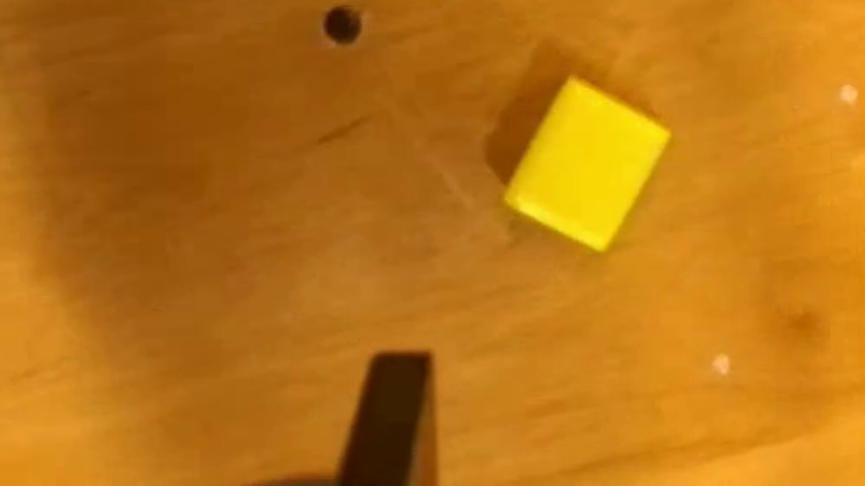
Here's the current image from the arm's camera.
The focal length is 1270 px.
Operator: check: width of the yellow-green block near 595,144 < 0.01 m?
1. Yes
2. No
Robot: 2
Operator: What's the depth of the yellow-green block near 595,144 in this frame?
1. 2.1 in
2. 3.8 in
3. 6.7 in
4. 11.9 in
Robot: 4
